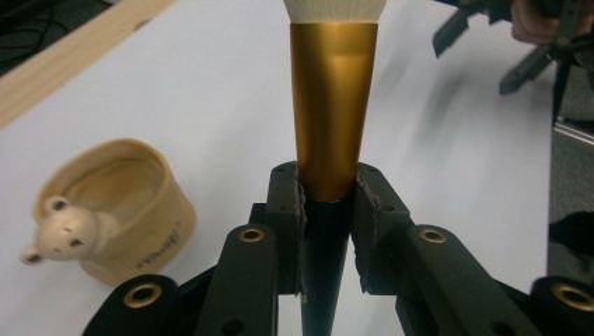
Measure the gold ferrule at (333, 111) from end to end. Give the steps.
Real span ≈ 4.9 cm
Edges: (333, 23), (333, 199)
Span in the image = 199 − 23 = 176 px
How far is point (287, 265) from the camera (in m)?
0.081
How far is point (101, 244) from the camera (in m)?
0.164
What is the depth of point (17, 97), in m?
0.341
